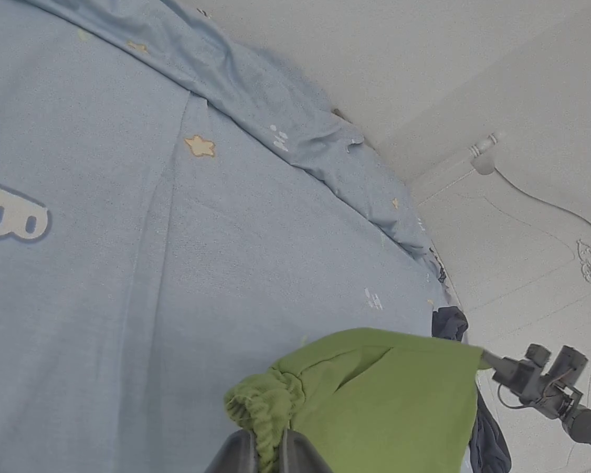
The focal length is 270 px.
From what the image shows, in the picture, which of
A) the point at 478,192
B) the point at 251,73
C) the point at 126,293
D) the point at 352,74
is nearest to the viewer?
the point at 126,293

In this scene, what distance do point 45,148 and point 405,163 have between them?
63.71 inches

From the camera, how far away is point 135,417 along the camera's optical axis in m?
0.10

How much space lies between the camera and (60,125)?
152 millimetres

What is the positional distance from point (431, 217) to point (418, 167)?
366 millimetres

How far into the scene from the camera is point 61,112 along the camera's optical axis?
15.8 centimetres

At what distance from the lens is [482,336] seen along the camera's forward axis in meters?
0.84

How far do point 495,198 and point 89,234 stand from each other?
1.31 m

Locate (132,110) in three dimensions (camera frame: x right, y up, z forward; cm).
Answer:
(-14.6, 12.3, 22.0)

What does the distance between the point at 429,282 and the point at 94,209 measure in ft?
2.83

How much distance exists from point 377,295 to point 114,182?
37.0cm

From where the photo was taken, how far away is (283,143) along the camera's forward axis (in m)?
0.42

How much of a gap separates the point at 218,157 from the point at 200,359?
0.21 metres

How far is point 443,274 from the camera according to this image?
1.01 meters

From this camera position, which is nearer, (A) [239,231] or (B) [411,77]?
(A) [239,231]

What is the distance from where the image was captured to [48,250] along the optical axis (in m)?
0.11

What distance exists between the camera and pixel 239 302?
190mm

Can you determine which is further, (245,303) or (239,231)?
(239,231)

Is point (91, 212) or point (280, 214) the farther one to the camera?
point (280, 214)

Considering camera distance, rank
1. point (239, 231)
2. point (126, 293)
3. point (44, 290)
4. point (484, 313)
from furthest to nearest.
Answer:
1. point (484, 313)
2. point (239, 231)
3. point (126, 293)
4. point (44, 290)

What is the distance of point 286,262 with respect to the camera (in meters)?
0.27

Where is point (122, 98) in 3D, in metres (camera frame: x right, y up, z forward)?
(-0.157, 0.137, 0.218)

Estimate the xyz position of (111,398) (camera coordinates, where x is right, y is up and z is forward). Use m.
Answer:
(-0.084, -0.071, 0.092)
